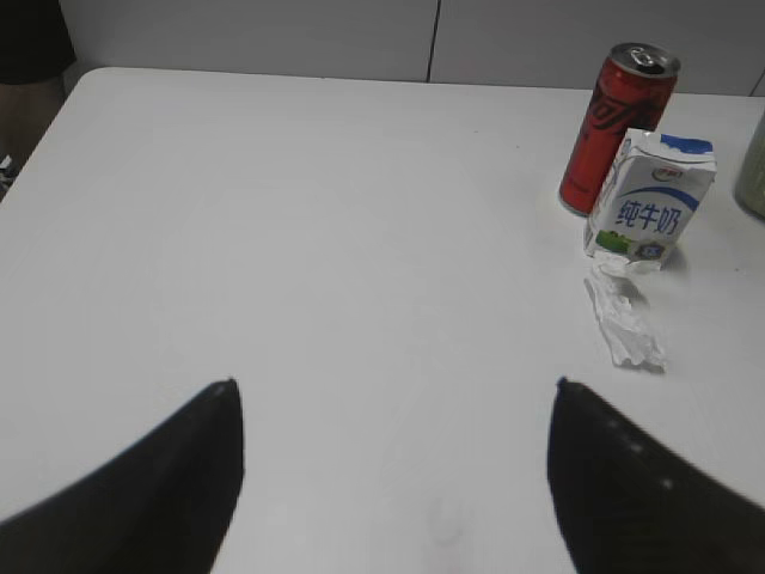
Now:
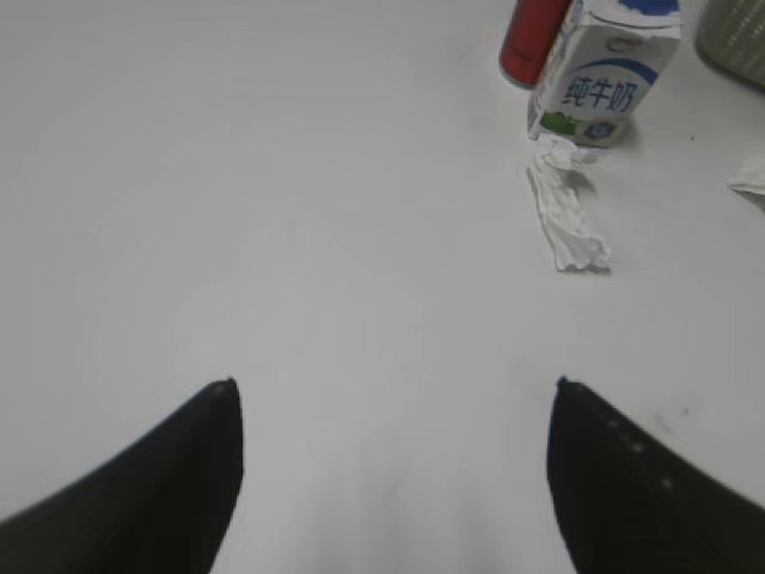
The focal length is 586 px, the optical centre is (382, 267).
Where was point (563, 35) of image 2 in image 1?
[615, 167]
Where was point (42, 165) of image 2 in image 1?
[177, 244]
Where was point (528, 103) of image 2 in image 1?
[585, 227]
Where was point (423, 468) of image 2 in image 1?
[486, 522]
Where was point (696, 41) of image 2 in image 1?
[734, 192]
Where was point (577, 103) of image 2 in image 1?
[629, 224]
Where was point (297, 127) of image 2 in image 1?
[384, 231]
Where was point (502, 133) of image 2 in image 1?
[561, 249]
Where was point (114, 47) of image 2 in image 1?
[243, 166]
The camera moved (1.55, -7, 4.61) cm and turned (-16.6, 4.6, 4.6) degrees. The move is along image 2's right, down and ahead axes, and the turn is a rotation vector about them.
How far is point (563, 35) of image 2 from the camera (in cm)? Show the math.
In image 1: (615, 167)
Lens distortion: small
Corrected for the turn = (615, 167) rotated by (16.6, -4.6, -4.6) degrees = (566, -35)
Parallax in y = -35 - 35 = -70 px
Pixels from centre = -35 - 267 = -302 px
Depth = (focal length × move down - pixels from centre × move ahead) / parallax = (586 × (-7) - (-302) × 4.61) / (-70) = (-4102 - (-1392.22)) / (-70) = -2709.78 / (-70) = 38.7 cm
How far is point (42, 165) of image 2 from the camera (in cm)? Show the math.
In image 1: (177, 244)
Lens distortion: small
Corrected for the turn = (177, 244) rotated by (16.6, -4.6, -4.6) degrees = (101, 84)
Parallax in y = 84 - 165 = -81 px
Pixels from centre = 84 - 267 = -183 px
Depth = (focal length × move down - pixels from centre × move ahead) / parallax = (586 × (-7) - (-183) × 4.61) / (-81) = (-4102 - (-843.63)) / (-81) = -3258.37 / (-81) = 40.2 cm
